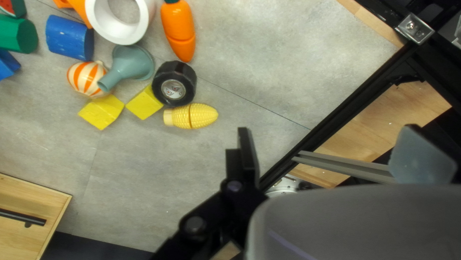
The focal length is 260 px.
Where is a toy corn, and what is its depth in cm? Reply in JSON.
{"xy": [192, 116], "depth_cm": 36.2}
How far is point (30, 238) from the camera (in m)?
0.480
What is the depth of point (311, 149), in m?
0.425
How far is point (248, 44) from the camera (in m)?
0.321
